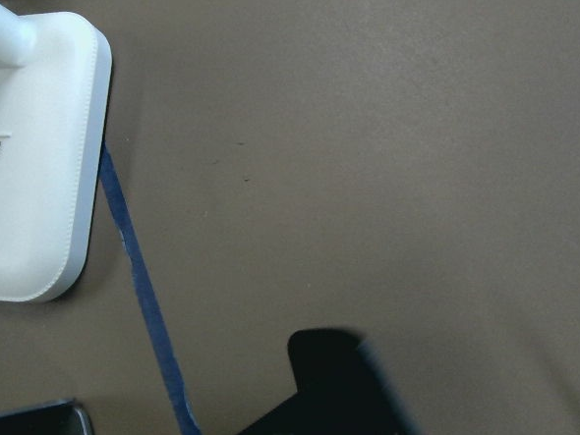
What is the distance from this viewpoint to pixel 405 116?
9.21 inches

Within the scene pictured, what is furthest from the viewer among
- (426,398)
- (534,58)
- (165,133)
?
(165,133)

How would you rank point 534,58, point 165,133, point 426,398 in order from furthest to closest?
point 165,133, point 534,58, point 426,398

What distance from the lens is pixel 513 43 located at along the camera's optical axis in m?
0.230

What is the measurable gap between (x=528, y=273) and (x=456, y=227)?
0.038 metres

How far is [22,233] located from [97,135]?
66mm

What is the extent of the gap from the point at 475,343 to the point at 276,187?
122 millimetres

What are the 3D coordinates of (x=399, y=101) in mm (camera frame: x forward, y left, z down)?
(236, -57, -60)

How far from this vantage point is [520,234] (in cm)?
21.2

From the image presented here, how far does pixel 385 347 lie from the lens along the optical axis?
214 millimetres

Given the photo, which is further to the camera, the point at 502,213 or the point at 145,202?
the point at 145,202

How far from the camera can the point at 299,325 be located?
224 millimetres

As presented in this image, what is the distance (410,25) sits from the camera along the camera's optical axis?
24.3 cm

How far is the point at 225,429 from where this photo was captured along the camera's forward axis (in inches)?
8.69

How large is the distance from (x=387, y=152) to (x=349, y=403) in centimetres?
12.4

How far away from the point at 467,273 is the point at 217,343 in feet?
0.416

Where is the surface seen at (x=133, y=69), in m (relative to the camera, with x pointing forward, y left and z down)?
(0.273, 0.094, -0.089)

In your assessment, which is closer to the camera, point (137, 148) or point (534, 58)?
point (534, 58)

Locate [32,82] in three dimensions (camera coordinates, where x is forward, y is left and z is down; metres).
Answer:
(0.258, 0.145, -0.076)

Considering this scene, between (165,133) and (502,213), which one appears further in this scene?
(165,133)

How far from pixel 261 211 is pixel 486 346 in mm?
126

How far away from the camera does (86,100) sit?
25.6 cm

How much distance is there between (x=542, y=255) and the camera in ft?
0.682
